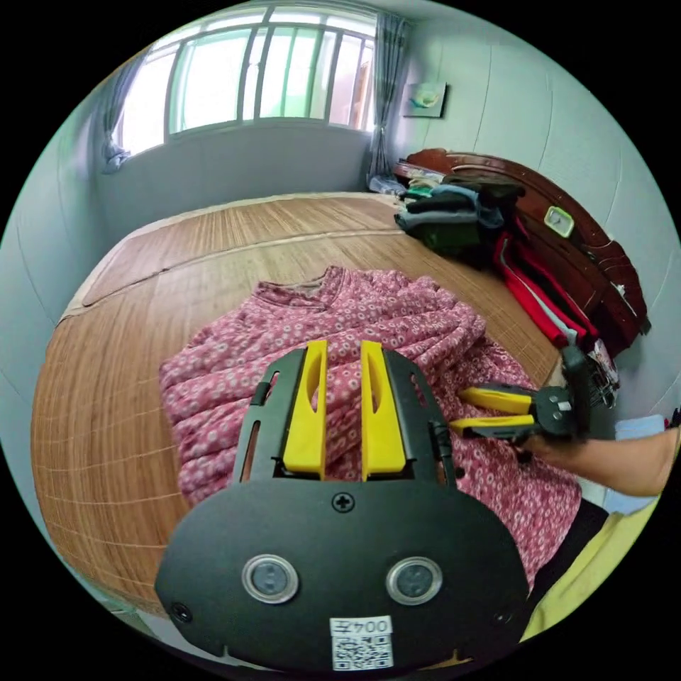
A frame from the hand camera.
For this photo, is the point at x=433, y=294 or the point at x=450, y=217 closer to the camera?
point at x=433, y=294
Distance of the point at x=433, y=294 relative to the point at x=279, y=301 in centimeters? Leave out the unit.
28.0
Which of these is closer to the viewer: the point at x=245, y=379 or the point at x=279, y=301?
point at x=245, y=379
In this picture, how far from the camera is the point at x=352, y=316 in centimeters? Leave out the unit.
26.3
